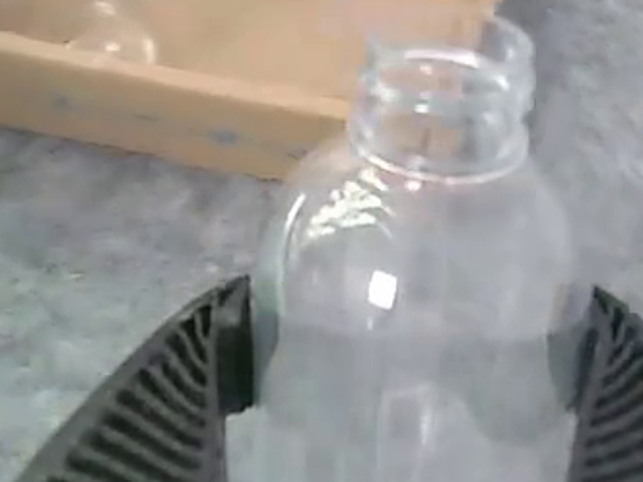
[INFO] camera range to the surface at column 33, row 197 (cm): 27.1
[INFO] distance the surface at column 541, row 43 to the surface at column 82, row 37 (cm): 15.0
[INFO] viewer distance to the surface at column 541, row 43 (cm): 28.5
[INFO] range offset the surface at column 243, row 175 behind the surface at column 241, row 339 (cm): 14.2
